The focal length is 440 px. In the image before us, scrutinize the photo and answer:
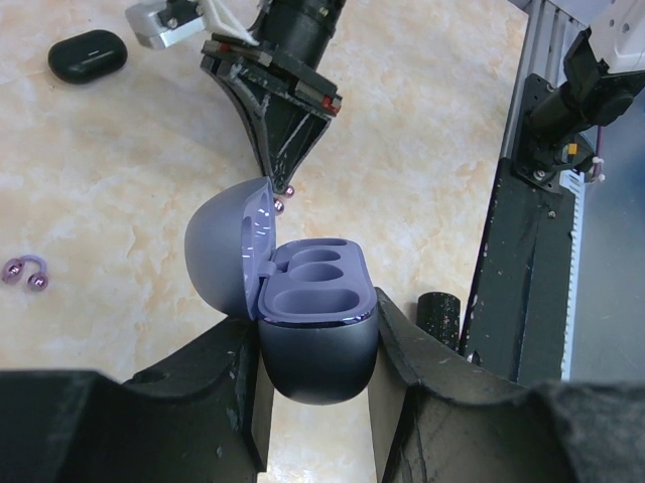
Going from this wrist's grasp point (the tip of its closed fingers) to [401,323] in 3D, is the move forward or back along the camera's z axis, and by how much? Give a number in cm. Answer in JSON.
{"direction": "back", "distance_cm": 4.3}

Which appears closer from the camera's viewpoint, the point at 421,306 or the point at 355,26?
the point at 421,306

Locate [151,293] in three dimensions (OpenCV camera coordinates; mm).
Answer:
(-134, 41, 341)

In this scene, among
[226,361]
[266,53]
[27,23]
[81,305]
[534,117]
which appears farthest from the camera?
[534,117]

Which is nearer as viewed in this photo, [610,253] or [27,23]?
[27,23]

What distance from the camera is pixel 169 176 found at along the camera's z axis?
1.253 ft

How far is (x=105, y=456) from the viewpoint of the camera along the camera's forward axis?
40 millimetres

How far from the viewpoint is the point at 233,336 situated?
9.6cm

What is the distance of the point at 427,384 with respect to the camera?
0.230 ft

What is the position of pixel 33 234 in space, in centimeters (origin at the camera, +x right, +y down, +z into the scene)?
(-21.9, -0.5, 32.6)

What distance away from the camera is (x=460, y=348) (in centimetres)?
42.8

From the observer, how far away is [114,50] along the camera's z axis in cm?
38.4

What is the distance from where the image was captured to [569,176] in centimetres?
57.9

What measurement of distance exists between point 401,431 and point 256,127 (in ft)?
0.98

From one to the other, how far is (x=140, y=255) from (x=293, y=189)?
151 millimetres

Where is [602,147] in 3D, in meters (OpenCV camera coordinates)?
(0.409, -0.138, 0.634)

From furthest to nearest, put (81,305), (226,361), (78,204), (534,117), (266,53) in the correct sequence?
1. (534,117)
2. (78,204)
3. (81,305)
4. (266,53)
5. (226,361)

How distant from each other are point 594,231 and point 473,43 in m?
0.31

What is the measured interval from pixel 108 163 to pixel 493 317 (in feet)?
1.30

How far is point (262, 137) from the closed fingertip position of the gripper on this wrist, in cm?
22.9

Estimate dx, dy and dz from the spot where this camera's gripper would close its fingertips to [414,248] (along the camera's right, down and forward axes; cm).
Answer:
(9.6, -1.3, 30.0)

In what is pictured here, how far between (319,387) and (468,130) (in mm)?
521

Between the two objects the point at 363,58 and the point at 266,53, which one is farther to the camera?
the point at 363,58

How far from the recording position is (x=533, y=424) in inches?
1.58

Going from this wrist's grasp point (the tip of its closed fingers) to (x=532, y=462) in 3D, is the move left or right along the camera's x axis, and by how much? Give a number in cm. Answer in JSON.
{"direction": "right", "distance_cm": 2.1}

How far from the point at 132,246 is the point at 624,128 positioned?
72.6 centimetres

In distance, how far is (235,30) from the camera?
29.1 centimetres
